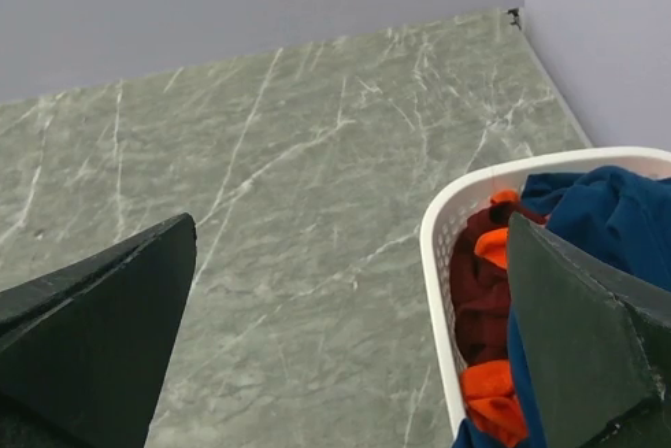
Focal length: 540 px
Checking: how far is the cloth at (485, 384) from my camera right now? From the lens, the cloth at (485, 384) is about 32.6 centimetres away.
How far to go forward till I'm level with the white perforated basket at (470, 192)? Along the gripper's pointing direction, the white perforated basket at (470, 192) lies ahead of the fingertips by 18.1 centimetres.
I need to line up with the cloth at (485, 384). How far sideways? Lining my fingers up with the cloth at (485, 384) takes a sideways move of 7.7 centimetres right.
